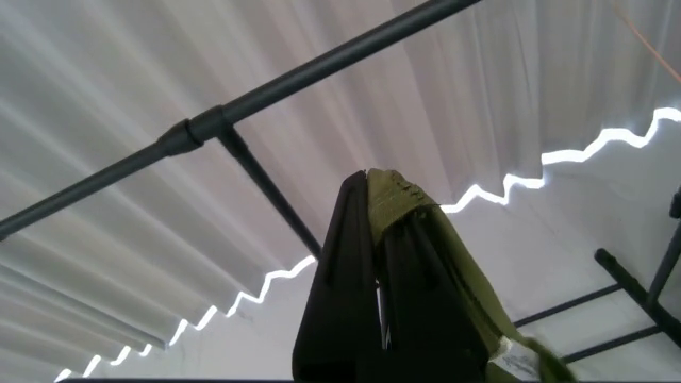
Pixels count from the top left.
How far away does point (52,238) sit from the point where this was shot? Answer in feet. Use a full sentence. The range from the camera to point (52,238) is 4 ft.
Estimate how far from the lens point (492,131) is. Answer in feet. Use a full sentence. From where the picture was taken, point (492,131) is about 4 ft away.
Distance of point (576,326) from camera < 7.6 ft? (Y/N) Y
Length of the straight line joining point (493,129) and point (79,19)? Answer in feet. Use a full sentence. A string stretched from point (493,129) to point (79,19) would measure 4 ft.
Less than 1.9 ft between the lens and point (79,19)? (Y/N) N
